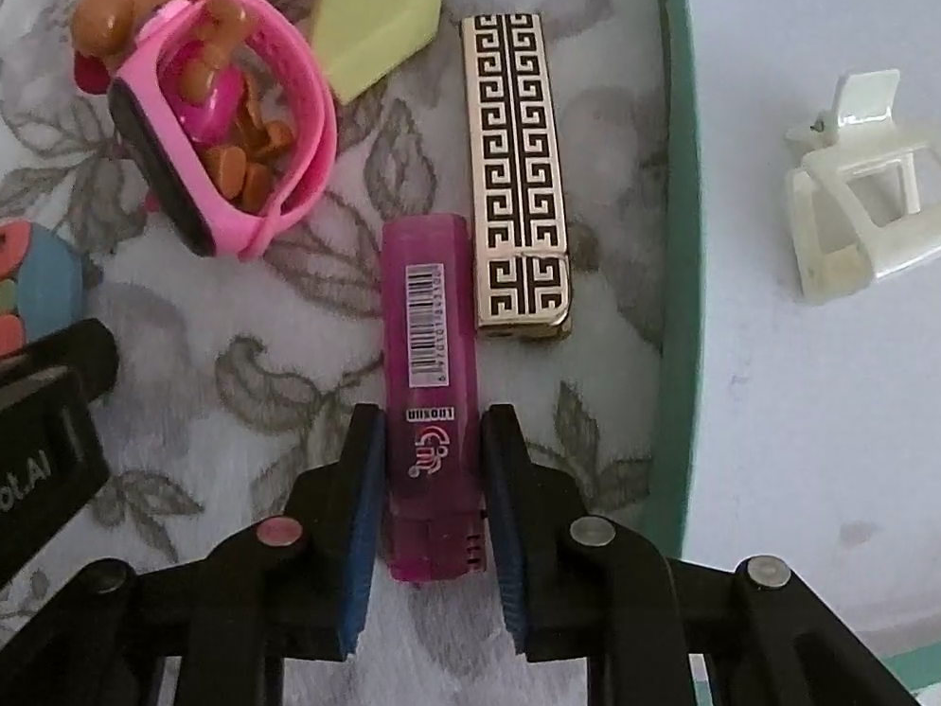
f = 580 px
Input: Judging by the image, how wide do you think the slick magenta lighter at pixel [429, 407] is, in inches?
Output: 0.7 inches wide.
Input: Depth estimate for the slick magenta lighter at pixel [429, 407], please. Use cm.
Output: It's roughly 11.7 centimetres from the lens.
